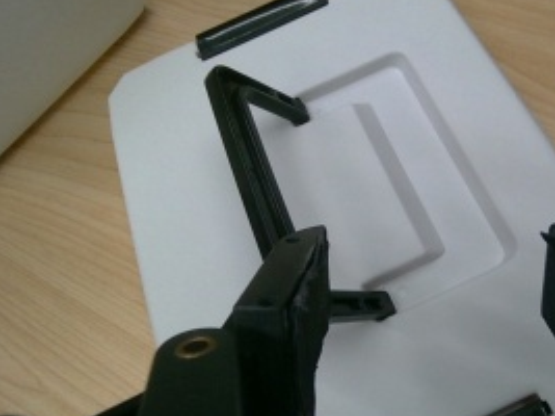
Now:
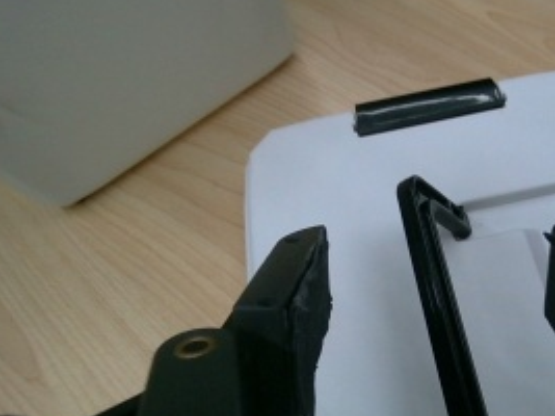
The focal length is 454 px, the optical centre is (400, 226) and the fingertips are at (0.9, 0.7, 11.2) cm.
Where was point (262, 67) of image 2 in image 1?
[119, 27]
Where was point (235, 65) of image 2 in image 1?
[87, 27]
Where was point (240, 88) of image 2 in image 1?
[101, 50]
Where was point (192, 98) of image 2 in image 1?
[53, 66]
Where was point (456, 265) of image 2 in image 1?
[293, 148]
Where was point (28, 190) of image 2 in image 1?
out of view
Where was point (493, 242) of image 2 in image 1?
[327, 121]
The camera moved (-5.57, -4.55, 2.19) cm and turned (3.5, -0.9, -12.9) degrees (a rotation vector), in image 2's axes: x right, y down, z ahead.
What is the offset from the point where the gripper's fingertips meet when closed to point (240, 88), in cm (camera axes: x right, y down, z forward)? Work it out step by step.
Same point in image 1: (101, 50)
Lens distortion: small
With the camera's turn undone = (101, 50) rotated by (-3.5, 0.9, 12.9) degrees = (160, 24)
Shift in x = 160 - 240 = -80 px
Pixels from centre = 160 - 400 = -240 px
Depth = (focal length × move right - pixels from centre × move ahead) / shift = (454 × (-5.57) - (-240) × 2.19) / (-80) = (-2528.78 - (-525.6)) / (-80) = -2003.18 / (-80) = 25.0 cm
Right of the camera = (x - centre x) × depth / focal length = (240 - 400) × 25.0 / 454 = -8.8 cm
Down from the camera = (y - centre y) × depth / focal length = (88 - 226) × 25.0 / 454 = -7.6 cm
Offset = (right, down, depth) - fingertips = (-8.8, -7.6, 25.0) - (0.9, 0.7, 11.2) = (-9.7, -8.3, 13.8) cm
If I closed now, would that point be between the fingertips? no
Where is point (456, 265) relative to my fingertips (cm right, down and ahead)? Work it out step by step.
Same point in image 1: (293, 148)
Lens distortion: small
With the camera's turn undone = (293, 148) rotated by (-3.5, 0.9, 12.9) degrees = (318, 156)
Shift in x = 318 - 456 = -138 px
Pixels from centre = 318 - 400 = -82 px
Depth = (focal length × move right - pixels from centre × move ahead) / shift = (454 × (-5.57) - (-82) × 2.19) / (-138) = (-2528.78 - (-179.58)) / (-138) = -2349.2 / (-138) = 17.0 cm
Right of the camera = (x - centre x) × depth / focal length = (456 - 400) × 17.0 / 454 = 2.1 cm
Down from the camera = (y - centre y) × depth / focal length = (265 - 226) × 17.0 / 454 = 1.5 cm
Offset = (right, down, depth) - fingertips = (2.1, 1.5, 17.0) - (0.9, 0.7, 11.2) = (1.2, 0.8, 5.8) cm
If I closed now, would that point be between the fingertips? no
